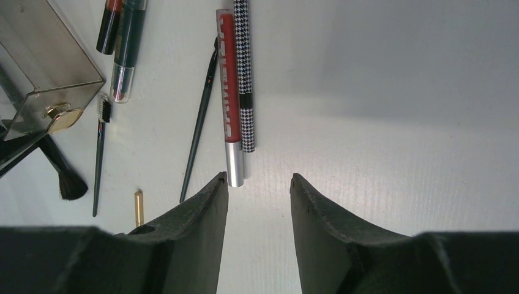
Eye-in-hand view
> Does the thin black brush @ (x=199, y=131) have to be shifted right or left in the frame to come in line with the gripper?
right
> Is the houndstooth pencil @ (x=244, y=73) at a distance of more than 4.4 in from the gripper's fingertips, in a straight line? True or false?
false
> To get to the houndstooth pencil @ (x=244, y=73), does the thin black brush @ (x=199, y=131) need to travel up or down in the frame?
up
